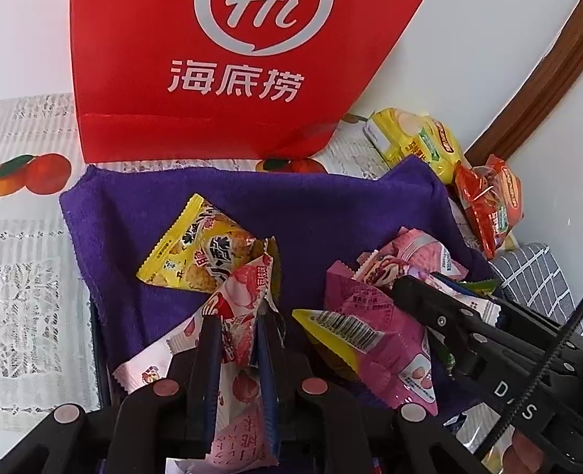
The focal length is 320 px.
<question>What's the range from the camera to the surface at (18,81) in mm? Digits only.</question>
<answer>210</answer>
<question>What's the range from the camera to the surface at (113,54) in mm? Digits only.</question>
<answer>151</answer>
<question>What's the range from the camera to the surface at (259,255) in mm? Digits only.</question>
<answer>158</answer>
<question>What's the range from the camera to the surface at (440,169) in mm? Digits only.</question>
<answer>365</answer>
<question>What's the range from the camera to the surface at (350,182) in mm? Digits only.</question>
<answer>273</answer>
<question>What's the range from the camera to the surface at (217,37) in mm? Digits only.</question>
<answer>166</answer>
<question>Could you estimate how far the surface at (334,115) is from the camera in mm? Digits only.</question>
<answer>265</answer>
